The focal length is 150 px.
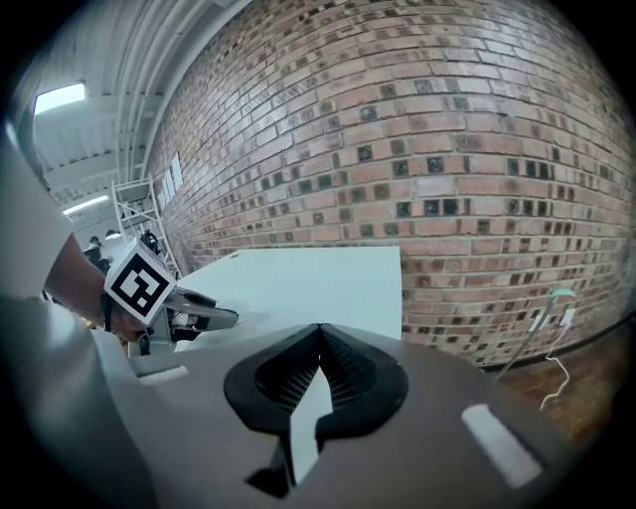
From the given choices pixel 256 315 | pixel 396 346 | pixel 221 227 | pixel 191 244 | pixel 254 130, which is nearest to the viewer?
pixel 396 346

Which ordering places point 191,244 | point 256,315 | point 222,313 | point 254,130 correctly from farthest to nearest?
1. point 191,244
2. point 254,130
3. point 256,315
4. point 222,313

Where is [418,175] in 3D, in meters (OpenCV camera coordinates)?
(0.277, -0.212, 0.347)

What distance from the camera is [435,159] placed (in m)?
0.309

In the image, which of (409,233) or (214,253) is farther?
(214,253)

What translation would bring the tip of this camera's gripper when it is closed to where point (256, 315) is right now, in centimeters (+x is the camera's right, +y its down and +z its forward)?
(-11.0, 6.8, 15.1)

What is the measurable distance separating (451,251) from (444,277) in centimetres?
9.6

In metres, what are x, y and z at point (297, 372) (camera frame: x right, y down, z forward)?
(-0.013, 0.071, 0.074)

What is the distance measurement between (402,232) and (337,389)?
45.1 cm

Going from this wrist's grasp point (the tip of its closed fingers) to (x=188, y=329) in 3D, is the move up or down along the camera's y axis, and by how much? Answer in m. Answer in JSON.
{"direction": "down", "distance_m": 0.054}

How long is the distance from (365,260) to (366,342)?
331 mm

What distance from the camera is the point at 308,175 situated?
0.488 metres

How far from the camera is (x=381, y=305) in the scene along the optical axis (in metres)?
0.224

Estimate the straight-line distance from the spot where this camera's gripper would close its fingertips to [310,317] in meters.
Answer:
0.137

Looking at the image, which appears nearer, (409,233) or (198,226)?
(409,233)

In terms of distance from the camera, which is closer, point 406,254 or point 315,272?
point 315,272

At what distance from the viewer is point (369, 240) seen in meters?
0.483

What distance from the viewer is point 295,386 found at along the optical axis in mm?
72

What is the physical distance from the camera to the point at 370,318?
0.204 meters

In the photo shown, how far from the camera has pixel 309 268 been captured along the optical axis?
409 mm

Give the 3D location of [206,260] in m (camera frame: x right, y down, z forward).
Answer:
(-1.006, 0.084, 1.148)

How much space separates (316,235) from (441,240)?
424mm

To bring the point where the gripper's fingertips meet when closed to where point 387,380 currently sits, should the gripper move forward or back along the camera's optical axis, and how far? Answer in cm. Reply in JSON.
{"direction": "back", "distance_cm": 6.5}

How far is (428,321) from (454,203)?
44.6 cm

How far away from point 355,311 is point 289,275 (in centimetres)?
21.6

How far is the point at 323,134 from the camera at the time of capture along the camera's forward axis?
0.411m

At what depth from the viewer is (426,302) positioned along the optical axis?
1.524 feet
